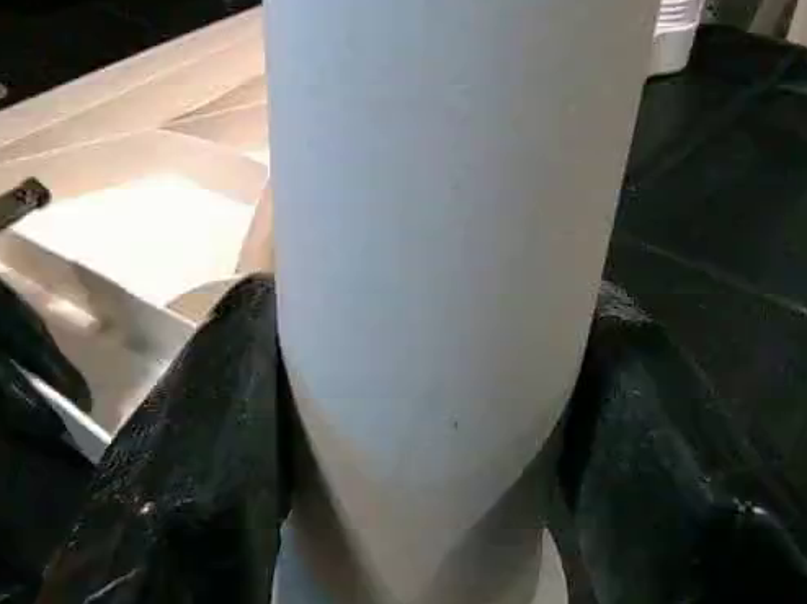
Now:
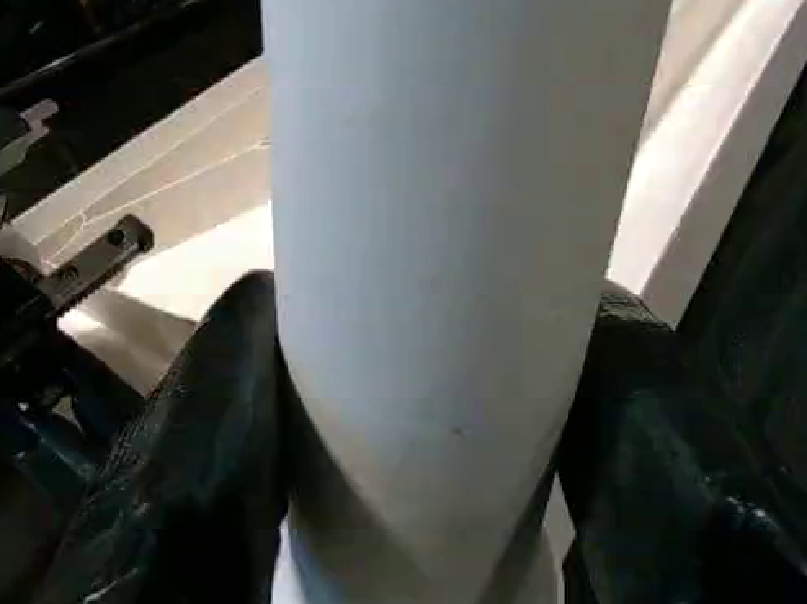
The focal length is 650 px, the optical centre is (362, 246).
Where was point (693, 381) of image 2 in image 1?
on the gripper
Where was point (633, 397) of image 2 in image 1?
on the gripper
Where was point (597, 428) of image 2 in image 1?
on the gripper
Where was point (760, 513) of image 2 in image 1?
on the gripper
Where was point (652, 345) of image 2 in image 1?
on the gripper
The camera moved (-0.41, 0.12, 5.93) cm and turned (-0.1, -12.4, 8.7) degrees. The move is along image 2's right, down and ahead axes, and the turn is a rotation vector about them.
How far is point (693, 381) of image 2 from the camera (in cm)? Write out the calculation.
In image 1: it moves with the camera, so can't triangulate
Depth ≈ 6.4 cm
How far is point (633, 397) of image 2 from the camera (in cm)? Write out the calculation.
In image 1: it moves with the camera, so can't triangulate
Depth ≈ 6.3 cm
